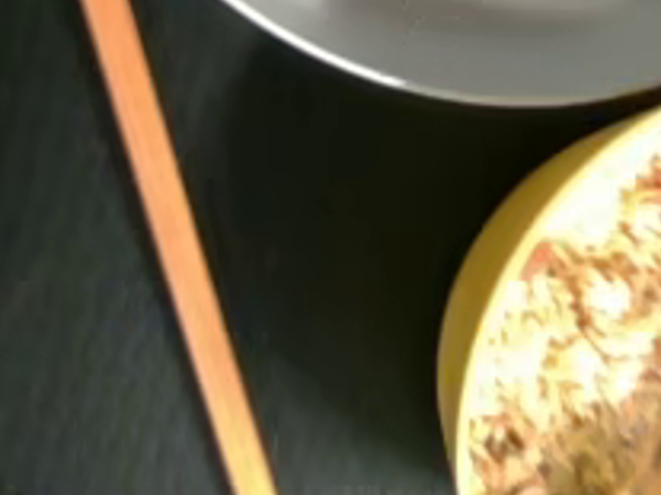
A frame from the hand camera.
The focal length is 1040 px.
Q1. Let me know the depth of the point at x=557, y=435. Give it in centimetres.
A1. About 20.6 centimetres from the camera.

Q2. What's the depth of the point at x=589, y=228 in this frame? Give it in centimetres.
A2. About 20.3 centimetres.

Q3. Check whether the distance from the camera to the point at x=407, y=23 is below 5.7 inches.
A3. no

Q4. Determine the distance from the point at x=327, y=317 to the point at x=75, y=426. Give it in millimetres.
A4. About 52 millimetres apart.

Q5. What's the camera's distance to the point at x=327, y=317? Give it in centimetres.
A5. I'd say 20.5 centimetres.

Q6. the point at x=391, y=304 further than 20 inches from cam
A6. no

